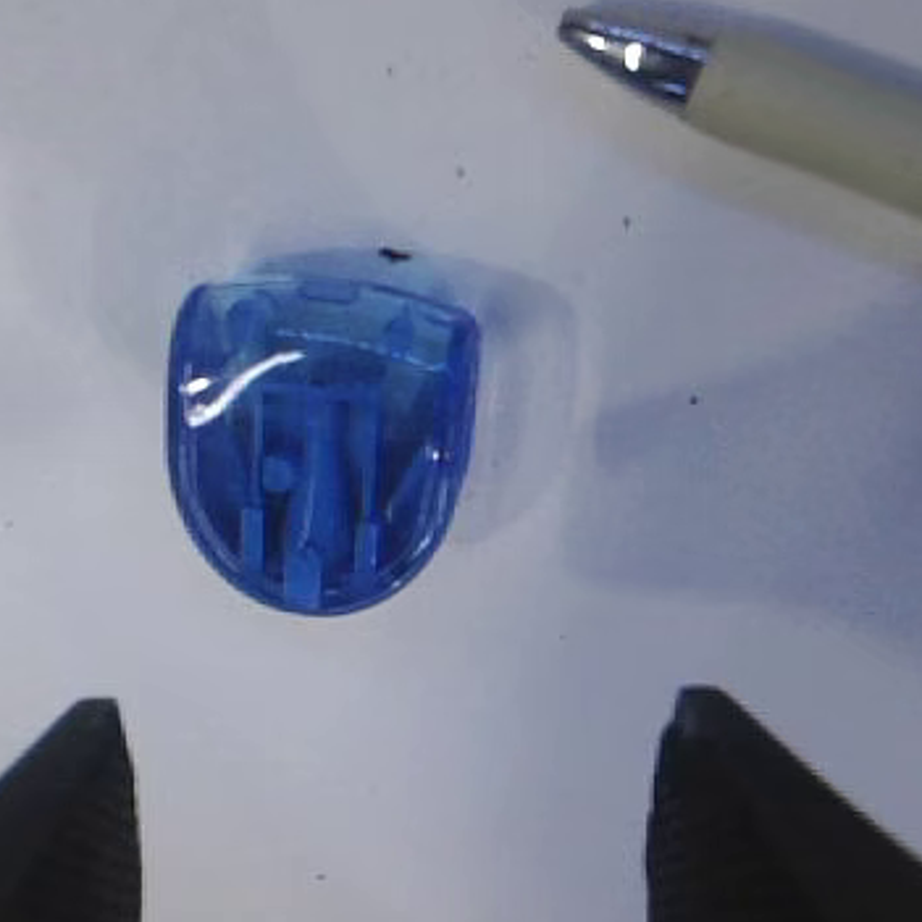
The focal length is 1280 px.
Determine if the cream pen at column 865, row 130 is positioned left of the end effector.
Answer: no
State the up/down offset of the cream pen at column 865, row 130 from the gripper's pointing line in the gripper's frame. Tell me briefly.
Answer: Estimate: 4.8 centimetres up.
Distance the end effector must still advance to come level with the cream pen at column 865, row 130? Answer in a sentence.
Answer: That'd be 4.0 centimetres.
